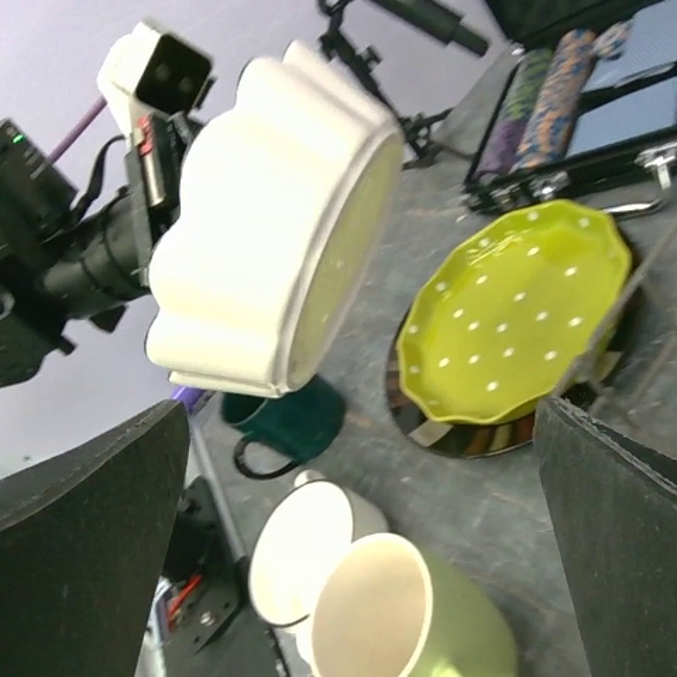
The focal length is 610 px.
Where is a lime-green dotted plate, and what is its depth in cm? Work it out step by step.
Location: (512, 318)
Edge pixels: (416, 404), (614, 222)
Span in the image = sqrt((614 - 416)^2 + (404 - 222)^2) = 269 px
True span ≈ 19.2 cm
Distance from the camera = focal length * true span / span in the image = 610 * 19.2 / 269 = 43.5 cm
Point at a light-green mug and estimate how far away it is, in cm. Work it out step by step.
Location: (406, 614)
Edge pixels: (316, 605), (494, 605)
Span in the image = 494 - 316 = 178 px
True span ≈ 9.6 cm
Distance from the camera = focal length * true span / span in the image = 610 * 9.6 / 178 = 32.9 cm
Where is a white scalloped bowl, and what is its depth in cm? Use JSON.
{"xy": [264, 239], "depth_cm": 19.0}
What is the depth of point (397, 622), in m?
0.350
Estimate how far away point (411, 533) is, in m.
0.446
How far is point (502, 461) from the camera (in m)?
0.426
